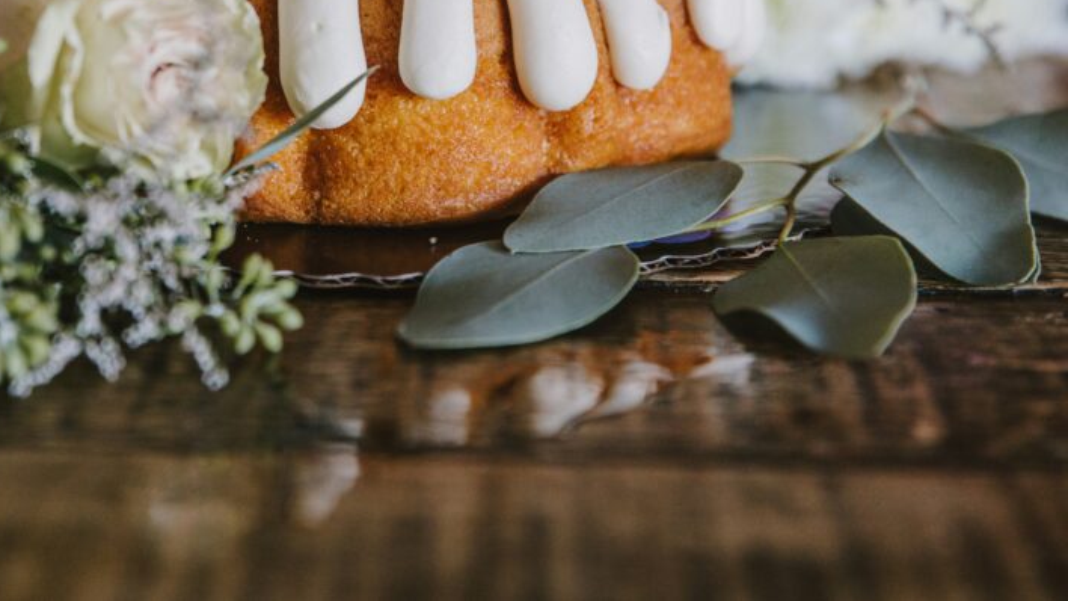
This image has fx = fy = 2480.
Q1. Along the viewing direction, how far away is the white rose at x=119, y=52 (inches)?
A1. 23.9 in.

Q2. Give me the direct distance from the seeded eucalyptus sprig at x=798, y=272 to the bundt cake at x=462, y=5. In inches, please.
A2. 4.7 in.

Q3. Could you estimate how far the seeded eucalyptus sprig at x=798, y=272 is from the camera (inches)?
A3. 25.5 in.

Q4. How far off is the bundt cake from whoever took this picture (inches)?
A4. 27.4 in.

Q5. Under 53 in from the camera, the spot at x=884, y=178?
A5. Yes.

